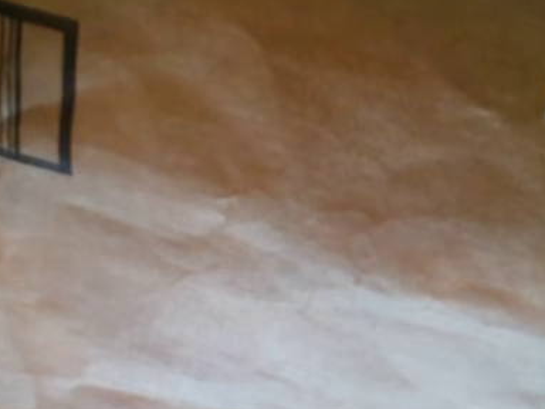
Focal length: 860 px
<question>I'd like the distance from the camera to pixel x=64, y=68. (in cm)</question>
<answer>Around 19.9 centimeters.</answer>
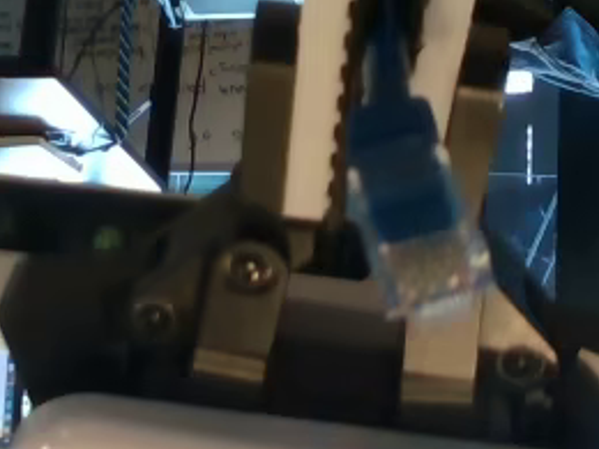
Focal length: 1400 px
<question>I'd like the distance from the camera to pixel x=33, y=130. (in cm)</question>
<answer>Around 194.4 centimeters.</answer>
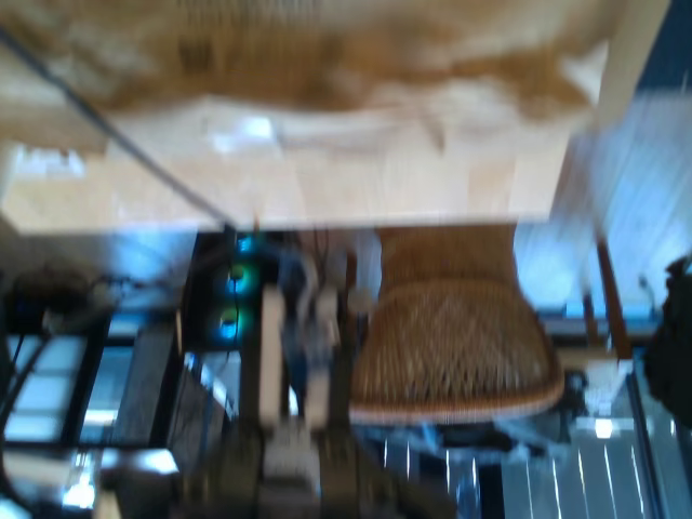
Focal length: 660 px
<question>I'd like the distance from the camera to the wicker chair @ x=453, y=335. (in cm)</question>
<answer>Around 146.6 centimeters.</answer>
